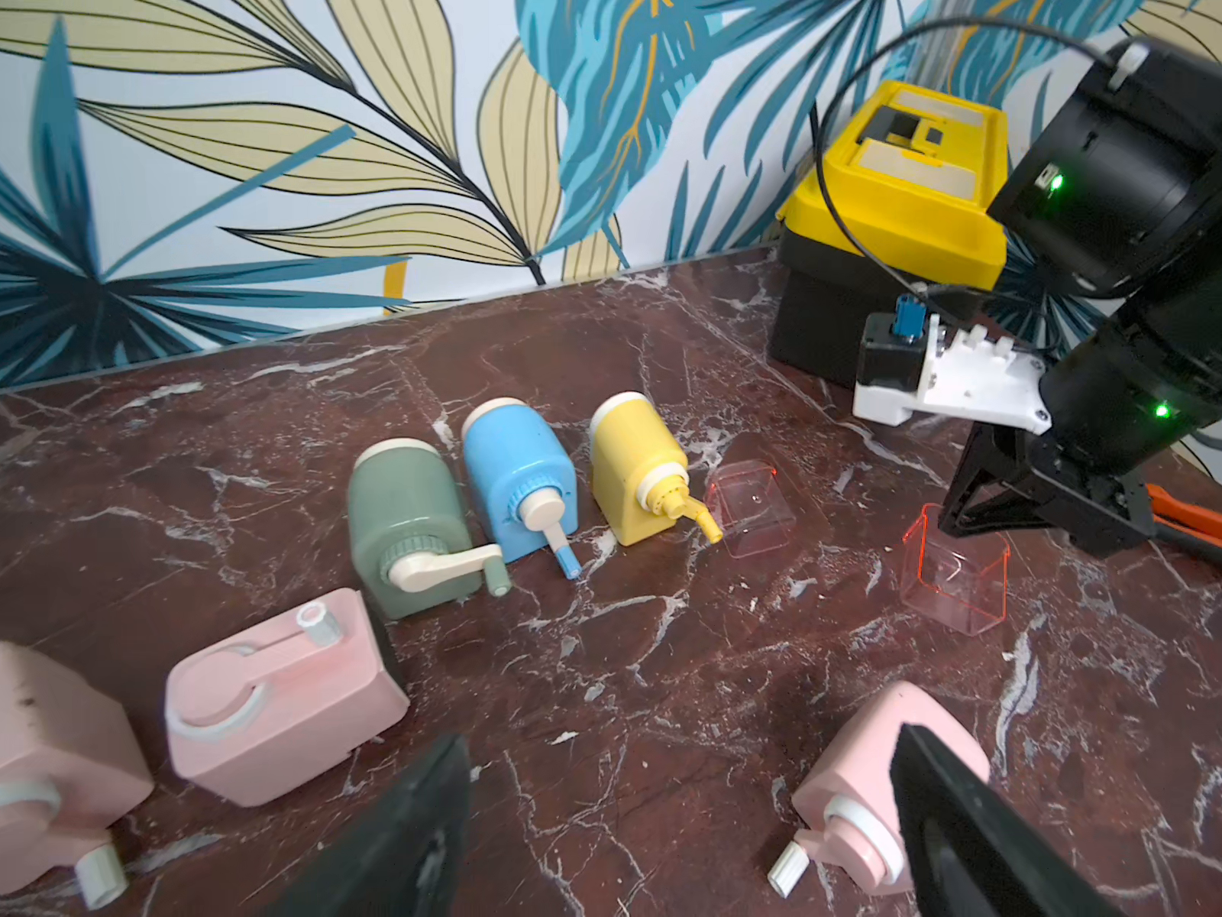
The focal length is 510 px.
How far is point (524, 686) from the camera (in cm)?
30.4
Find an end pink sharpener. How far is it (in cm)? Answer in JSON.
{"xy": [279, 698], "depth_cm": 22.4}
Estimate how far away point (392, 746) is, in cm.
27.6
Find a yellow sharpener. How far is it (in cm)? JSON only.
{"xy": [640, 463], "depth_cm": 31.9}
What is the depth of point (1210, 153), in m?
0.18
